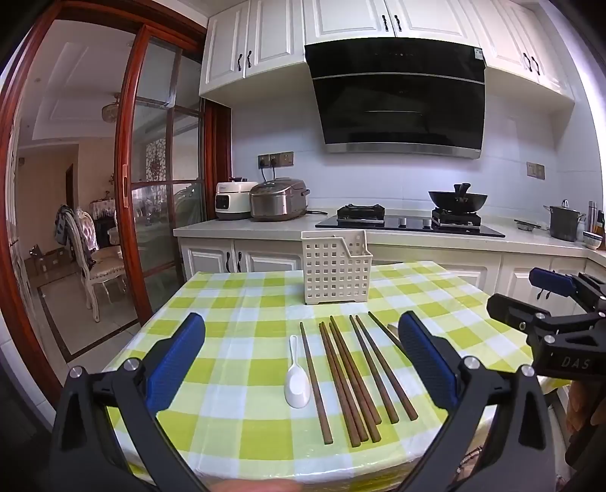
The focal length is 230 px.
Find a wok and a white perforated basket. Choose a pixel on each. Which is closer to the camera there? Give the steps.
Wok: pixel (457, 202), depth ≈ 80.7 cm
White perforated basket: pixel (337, 260), depth ≈ 47.0 cm
Compare the depths: 47.0 < 80.7
Answer: white perforated basket
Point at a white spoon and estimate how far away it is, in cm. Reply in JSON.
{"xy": [297, 388], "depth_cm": 25.0}
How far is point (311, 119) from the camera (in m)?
1.306
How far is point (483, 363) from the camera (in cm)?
24.8
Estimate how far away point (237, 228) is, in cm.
103.6
